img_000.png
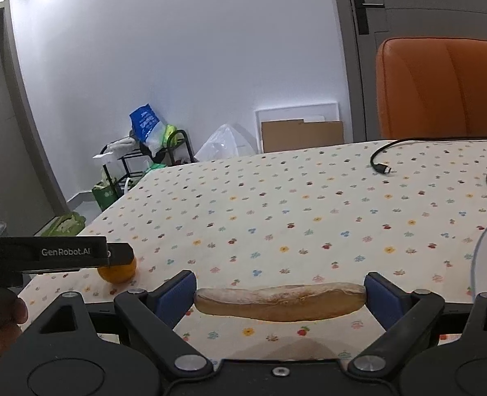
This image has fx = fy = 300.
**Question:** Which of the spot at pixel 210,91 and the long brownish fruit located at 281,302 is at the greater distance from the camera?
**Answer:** the spot at pixel 210,91

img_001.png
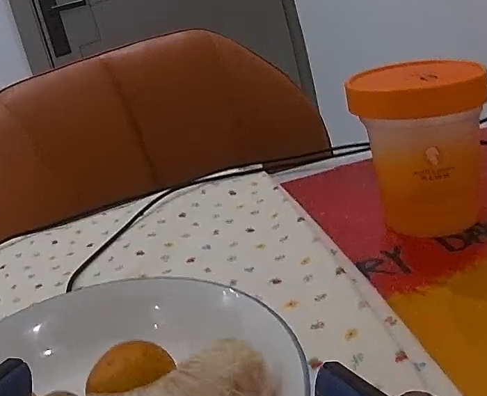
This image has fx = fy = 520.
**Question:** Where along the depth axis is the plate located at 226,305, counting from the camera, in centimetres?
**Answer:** about 25.2 centimeters

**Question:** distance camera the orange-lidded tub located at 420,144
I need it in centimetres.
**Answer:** about 32.0 centimeters

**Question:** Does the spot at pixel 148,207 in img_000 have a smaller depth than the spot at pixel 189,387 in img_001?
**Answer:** no

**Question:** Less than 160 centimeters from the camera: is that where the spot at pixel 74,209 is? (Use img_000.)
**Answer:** no

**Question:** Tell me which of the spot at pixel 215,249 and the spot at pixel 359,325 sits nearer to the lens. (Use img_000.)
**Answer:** the spot at pixel 359,325

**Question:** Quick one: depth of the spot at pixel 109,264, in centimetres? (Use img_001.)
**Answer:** about 40.4 centimeters

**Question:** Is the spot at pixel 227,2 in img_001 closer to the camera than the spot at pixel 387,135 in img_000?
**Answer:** no

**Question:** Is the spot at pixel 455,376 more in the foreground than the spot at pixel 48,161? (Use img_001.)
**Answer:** yes

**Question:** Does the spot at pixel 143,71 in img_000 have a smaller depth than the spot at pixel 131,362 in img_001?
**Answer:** no

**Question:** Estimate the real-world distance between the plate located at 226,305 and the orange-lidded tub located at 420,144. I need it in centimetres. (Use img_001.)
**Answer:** about 16.4 centimeters

